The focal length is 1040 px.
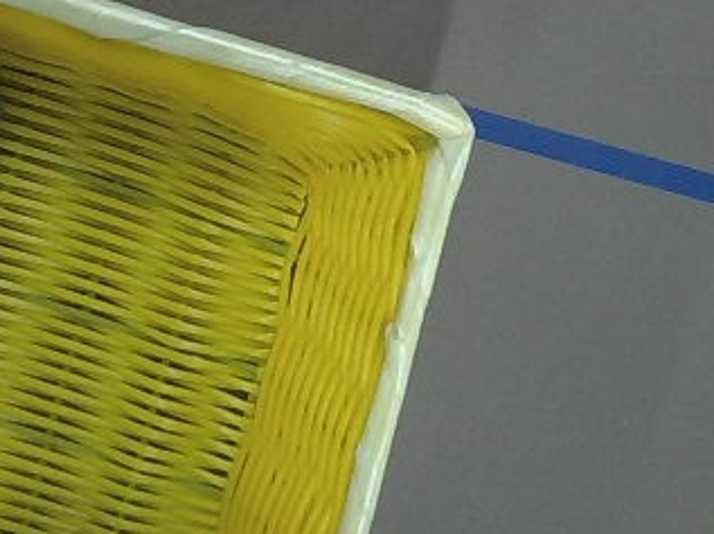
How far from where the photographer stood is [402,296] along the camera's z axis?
306 millimetres

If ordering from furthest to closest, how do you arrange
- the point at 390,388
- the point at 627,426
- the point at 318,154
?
1. the point at 627,426
2. the point at 318,154
3. the point at 390,388

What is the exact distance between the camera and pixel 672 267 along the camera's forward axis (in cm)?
38.3

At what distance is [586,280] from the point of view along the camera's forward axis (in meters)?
0.381

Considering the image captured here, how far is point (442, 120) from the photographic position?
0.291 metres

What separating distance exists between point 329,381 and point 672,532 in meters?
0.158

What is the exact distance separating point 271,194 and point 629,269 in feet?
0.436

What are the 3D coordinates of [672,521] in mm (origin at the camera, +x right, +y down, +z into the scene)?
(117, 94, 401)

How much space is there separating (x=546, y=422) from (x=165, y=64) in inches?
7.57

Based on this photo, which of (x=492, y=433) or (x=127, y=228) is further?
(x=492, y=433)

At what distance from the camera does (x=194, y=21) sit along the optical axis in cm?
35.3

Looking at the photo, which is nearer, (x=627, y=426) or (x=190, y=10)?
(x=190, y=10)

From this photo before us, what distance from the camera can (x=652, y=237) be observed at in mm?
381

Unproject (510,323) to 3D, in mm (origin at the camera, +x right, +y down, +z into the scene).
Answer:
(55, 20, 382)

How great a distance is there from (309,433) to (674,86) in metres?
0.177

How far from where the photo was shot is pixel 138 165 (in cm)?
35.4

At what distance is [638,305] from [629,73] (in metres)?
0.084

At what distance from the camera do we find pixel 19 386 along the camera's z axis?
1.198 feet

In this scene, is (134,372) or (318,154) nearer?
(318,154)

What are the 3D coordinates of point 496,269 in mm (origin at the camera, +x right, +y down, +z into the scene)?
(50, 1, 378)

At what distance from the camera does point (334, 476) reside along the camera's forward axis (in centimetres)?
32.3

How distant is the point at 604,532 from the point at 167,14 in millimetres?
247

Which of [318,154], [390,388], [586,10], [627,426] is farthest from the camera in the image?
[627,426]
